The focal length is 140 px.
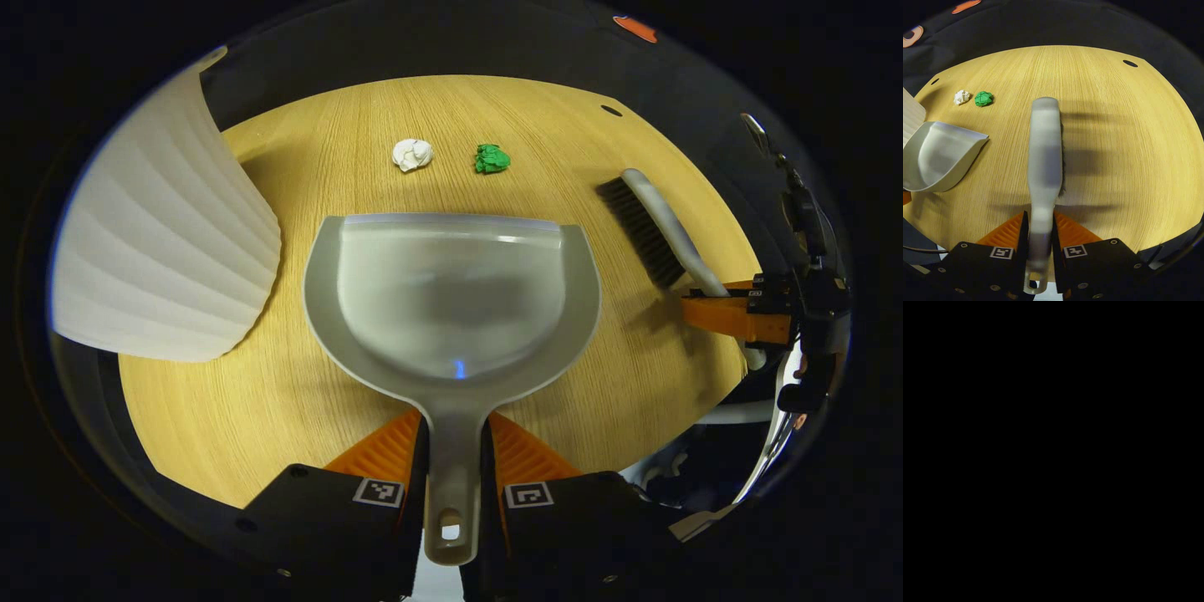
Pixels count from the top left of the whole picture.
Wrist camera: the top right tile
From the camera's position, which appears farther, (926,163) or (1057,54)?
(1057,54)

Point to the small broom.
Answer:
[1043, 154]

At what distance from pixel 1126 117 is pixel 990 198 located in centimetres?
27.2

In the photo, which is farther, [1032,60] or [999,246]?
[1032,60]

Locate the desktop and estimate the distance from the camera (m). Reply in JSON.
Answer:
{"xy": [1120, 138], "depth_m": 0.195}

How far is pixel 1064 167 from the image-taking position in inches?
7.03

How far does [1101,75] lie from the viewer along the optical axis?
27.9 cm

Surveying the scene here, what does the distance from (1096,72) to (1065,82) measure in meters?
0.107

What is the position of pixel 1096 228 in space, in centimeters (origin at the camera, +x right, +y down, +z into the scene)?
(6.1, 11.2, 14.2)

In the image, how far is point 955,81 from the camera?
0.315 meters

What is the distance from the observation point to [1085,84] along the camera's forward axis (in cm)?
25.8

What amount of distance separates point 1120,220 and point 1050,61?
44.7 centimetres

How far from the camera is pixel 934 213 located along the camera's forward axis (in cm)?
14.8

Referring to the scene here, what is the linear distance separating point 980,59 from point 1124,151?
634 mm

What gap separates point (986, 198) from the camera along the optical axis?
165 mm

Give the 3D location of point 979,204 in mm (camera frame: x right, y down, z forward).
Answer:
(-107, 91, 161)

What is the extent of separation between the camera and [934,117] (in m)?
0.248

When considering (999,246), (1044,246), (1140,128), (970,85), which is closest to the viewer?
(999,246)

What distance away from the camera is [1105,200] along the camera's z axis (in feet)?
0.516
